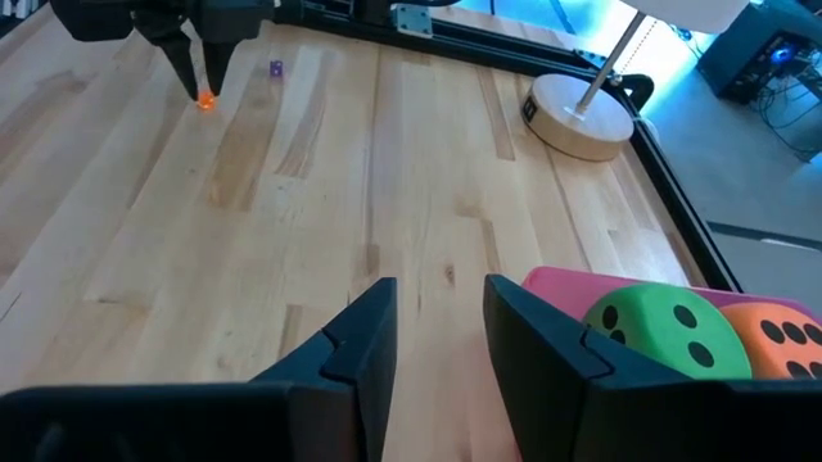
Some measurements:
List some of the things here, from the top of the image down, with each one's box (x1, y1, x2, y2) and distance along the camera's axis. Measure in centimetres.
1. lamp with wooden base: [521, 0, 749, 162], 50.9 cm
2. black computer tower: [697, 0, 822, 104], 272.7 cm
3. small purple die: [270, 60, 283, 77], 47.9 cm
4. pink tray: [523, 267, 819, 322], 31.2 cm
5. green die: [583, 284, 751, 379], 26.7 cm
6. orange die: [721, 303, 822, 379], 27.9 cm

